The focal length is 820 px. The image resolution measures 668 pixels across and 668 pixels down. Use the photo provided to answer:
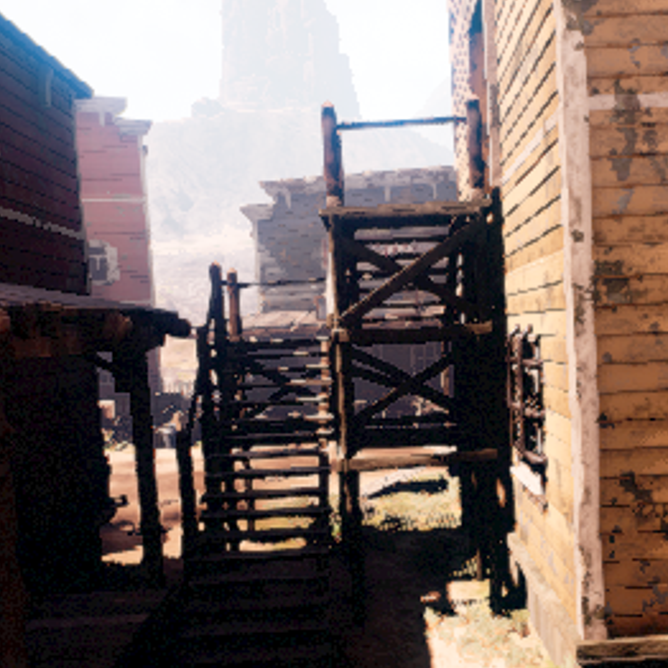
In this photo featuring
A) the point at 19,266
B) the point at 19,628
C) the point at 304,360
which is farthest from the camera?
the point at 304,360

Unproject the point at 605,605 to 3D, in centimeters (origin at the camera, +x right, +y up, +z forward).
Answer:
(208, -208, 593)

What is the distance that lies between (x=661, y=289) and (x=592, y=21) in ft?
6.52

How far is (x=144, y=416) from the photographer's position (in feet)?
27.1

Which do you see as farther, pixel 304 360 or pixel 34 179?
pixel 304 360

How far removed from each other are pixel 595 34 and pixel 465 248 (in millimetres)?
4887

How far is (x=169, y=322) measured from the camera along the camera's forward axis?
806 cm

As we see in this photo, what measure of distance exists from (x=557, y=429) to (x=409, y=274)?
3072 millimetres

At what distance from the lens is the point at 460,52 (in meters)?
12.6

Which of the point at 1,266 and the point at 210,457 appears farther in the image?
the point at 210,457

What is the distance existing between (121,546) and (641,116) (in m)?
11.2

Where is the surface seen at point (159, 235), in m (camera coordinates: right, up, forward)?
(-16.70, 9.22, 82.53)

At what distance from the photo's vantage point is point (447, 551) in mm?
12102

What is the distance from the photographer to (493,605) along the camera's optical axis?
9232 millimetres

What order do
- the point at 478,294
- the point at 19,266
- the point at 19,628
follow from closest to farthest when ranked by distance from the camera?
1. the point at 19,628
2. the point at 478,294
3. the point at 19,266

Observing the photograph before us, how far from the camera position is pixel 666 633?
5897mm

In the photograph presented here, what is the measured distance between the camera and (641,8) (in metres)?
5.90

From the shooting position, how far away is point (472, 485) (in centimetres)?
1074

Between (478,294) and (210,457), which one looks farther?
(210,457)

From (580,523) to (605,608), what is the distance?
0.69m

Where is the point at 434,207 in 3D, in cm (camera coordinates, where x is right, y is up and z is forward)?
(116, 137, 919)

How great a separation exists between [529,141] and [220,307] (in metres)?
5.95

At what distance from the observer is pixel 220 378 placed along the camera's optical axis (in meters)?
12.0
